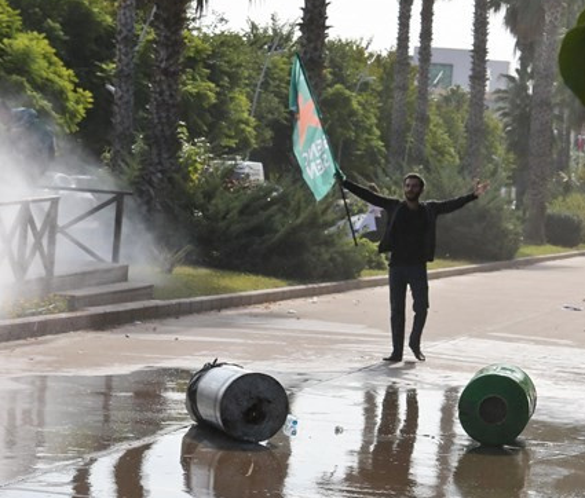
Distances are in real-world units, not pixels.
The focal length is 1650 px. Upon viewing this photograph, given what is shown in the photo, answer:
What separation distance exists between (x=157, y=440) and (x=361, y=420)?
5.90ft

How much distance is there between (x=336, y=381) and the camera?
13218mm

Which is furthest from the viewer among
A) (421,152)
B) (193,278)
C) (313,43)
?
(421,152)

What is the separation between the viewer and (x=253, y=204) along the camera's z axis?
26671 millimetres

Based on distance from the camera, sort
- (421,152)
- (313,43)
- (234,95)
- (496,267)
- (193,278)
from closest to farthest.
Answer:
1. (193,278)
2. (313,43)
3. (496,267)
4. (421,152)
5. (234,95)

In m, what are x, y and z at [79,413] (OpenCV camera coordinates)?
(-1.40, 1.08, 10.85)

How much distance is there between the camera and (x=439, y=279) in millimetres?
31210

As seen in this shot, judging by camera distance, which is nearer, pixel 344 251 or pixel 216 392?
pixel 216 392

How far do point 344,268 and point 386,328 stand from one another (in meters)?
8.25

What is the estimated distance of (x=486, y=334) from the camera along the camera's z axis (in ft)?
61.1

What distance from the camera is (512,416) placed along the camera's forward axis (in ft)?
33.1

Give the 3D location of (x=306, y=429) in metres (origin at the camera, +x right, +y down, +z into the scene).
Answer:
(0.09, 1.15, 10.50)

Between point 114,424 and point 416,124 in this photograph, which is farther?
point 416,124

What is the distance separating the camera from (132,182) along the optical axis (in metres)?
26.0

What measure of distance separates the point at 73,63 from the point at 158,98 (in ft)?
99.0

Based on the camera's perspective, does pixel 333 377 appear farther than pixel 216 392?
Yes

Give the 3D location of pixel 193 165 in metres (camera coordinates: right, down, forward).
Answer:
(-1.67, -1.40, 27.78)

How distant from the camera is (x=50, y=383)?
12352mm

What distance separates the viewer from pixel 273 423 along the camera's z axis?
387 inches

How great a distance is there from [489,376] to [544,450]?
576 millimetres

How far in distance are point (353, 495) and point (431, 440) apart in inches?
85.2

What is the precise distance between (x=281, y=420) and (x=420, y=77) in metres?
40.1

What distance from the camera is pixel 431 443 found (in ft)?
33.7
